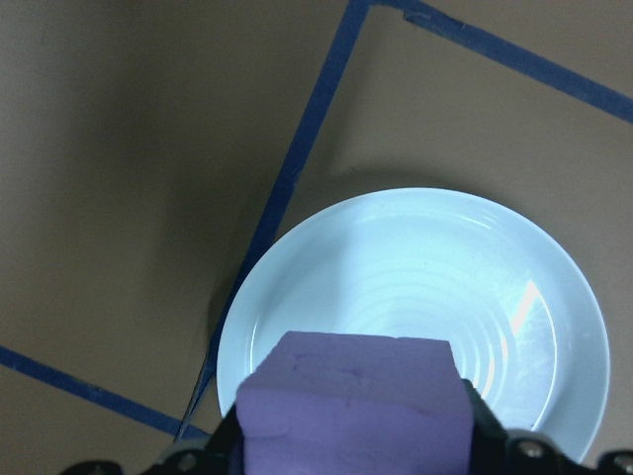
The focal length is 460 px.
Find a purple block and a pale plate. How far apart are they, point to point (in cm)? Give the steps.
Purple block: at (346, 405), depth ~ 11.6 cm
Pale plate: at (427, 262), depth ~ 23.0 cm
Offset across the image ~ 5.6 cm
Depth offset = 23.0 - 11.6 = 11.4 cm
Straight-line distance = sqrt(offset across the image**2 + depth offset**2) = sqrt(5.6**2 + 11.4**2) = 12.7 cm
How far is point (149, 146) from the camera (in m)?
0.228
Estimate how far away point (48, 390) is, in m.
0.253
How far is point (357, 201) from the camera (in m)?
0.221
